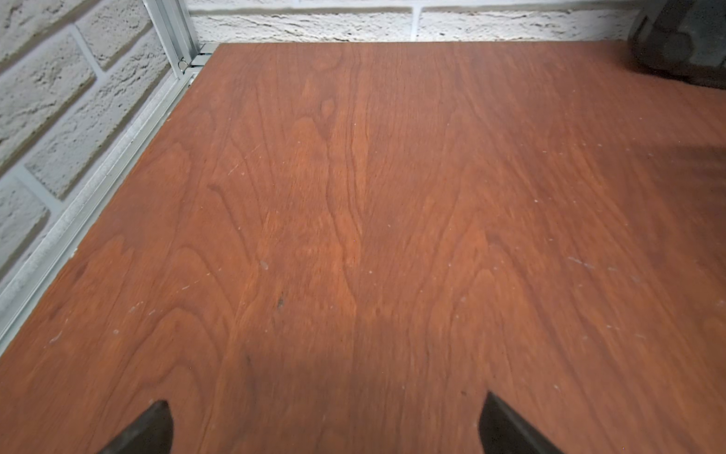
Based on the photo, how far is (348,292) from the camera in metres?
0.178

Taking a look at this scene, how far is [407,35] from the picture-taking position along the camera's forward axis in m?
0.384

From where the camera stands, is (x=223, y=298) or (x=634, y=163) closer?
(x=223, y=298)

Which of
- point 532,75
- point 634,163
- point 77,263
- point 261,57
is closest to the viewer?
point 77,263

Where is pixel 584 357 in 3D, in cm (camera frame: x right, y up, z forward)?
(10.4, -5.8, 16.1)

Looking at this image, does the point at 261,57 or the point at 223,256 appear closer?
the point at 223,256

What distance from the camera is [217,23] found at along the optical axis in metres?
0.375

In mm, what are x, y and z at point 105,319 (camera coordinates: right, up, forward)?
(-149, -50, 165)

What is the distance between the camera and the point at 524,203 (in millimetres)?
219

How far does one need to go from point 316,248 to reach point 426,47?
0.858 feet

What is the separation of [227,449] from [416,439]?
83mm

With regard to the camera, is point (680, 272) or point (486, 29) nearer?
point (680, 272)

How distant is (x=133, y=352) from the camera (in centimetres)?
15.5

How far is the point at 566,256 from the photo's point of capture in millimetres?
195

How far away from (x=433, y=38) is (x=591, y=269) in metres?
0.308

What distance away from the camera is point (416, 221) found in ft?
0.685

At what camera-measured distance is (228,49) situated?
34.8cm

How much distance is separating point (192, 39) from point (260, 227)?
0.322 m

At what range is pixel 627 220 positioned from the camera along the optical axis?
21.0cm

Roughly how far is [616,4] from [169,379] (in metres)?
0.513

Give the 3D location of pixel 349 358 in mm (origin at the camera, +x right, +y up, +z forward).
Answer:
(-8, -62, 157)

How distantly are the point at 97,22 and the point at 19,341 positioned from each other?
27.6 cm

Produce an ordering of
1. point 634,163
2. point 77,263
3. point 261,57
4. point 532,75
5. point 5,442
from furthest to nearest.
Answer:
point 261,57 → point 532,75 → point 634,163 → point 77,263 → point 5,442
